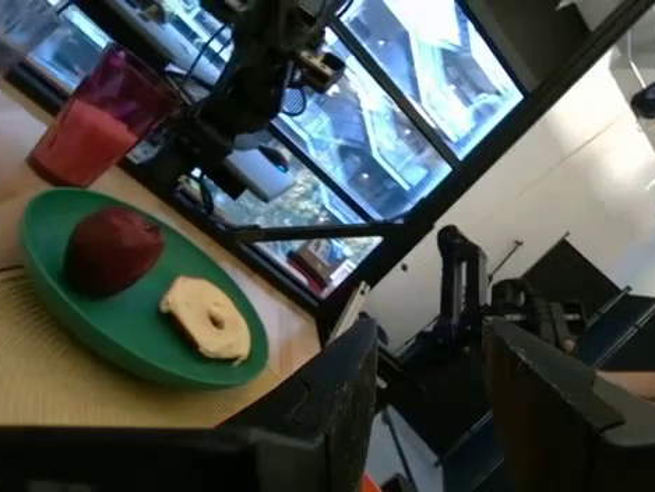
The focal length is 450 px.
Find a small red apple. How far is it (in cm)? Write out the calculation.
Location: (116, 245)
Opposite edges: (72, 288), (143, 218)
Span in pixels = √((143 − 72)² + (288 − 218)²) = 100 px
Real span ≈ 7.8 cm
Distance = focal length × real span / span in pixels = 450 × 7.8 / 100 = 35.1 cm
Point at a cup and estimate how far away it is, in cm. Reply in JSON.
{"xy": [122, 99], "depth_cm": 47.2}
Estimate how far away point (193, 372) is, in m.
0.404
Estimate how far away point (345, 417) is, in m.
0.068
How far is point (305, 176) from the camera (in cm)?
366.9
